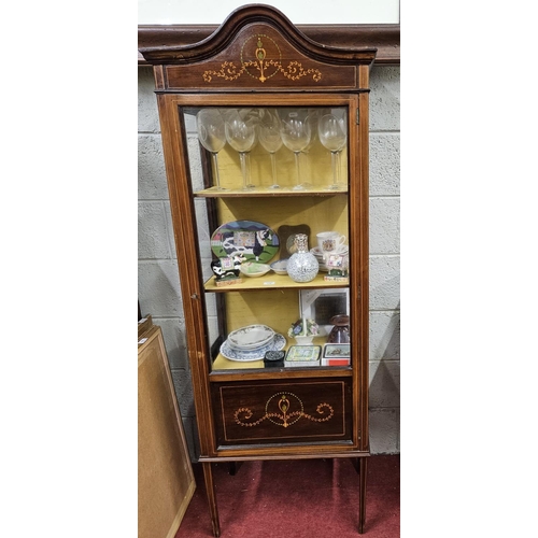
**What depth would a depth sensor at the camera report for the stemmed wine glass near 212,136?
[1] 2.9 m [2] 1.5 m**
[2] 1.5 m

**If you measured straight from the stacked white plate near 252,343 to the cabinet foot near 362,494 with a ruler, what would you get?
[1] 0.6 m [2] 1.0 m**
[1] 0.6 m

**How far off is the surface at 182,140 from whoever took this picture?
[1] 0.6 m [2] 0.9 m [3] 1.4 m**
[3] 1.4 m

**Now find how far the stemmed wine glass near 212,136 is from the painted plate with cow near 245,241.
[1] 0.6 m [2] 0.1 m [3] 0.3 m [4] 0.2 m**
[3] 0.3 m

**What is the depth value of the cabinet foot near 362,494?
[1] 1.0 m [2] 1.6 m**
[2] 1.6 m

